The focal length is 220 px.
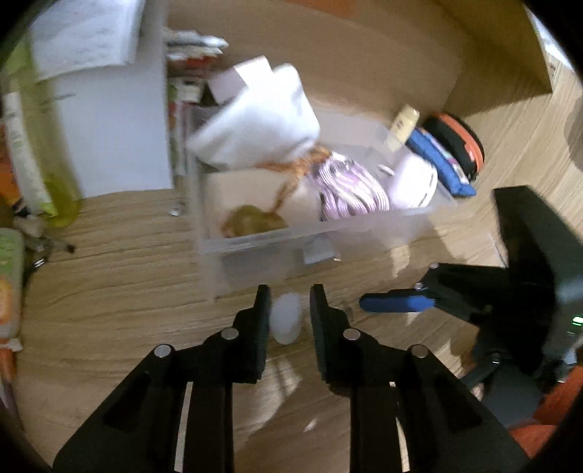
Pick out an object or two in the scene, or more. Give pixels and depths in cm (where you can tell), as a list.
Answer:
- clear plastic bin [364, 237]
- orange-black case [459, 146]: 31.4 cm
- white box [113, 138]: 14.0 cm
- white round case [415, 178]: 17.5 cm
- purple cord [350, 189]
- pale green bottle [287, 318]: 12.9 cm

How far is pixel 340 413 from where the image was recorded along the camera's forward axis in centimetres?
12.4

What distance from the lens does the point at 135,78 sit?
0.106 metres

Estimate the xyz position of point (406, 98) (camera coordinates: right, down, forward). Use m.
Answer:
(0.232, -0.279, 0.345)

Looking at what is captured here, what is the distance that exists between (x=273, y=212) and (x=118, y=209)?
174mm

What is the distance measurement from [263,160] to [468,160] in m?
0.402

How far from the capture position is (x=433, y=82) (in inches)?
12.36

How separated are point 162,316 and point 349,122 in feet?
0.937

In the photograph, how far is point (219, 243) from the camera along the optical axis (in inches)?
3.93

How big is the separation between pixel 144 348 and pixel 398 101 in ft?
1.716

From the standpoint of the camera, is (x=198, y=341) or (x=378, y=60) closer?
(x=198, y=341)

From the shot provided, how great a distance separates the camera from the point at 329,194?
21.8 centimetres

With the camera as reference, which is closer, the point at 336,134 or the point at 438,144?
the point at 336,134

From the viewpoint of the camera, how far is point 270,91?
0.132 metres

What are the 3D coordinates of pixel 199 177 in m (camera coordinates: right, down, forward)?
(-0.057, -0.037, 0.128)

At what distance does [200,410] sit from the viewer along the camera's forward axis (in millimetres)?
42

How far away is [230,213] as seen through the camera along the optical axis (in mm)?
114

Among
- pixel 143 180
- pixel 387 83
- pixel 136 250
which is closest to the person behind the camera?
pixel 136 250
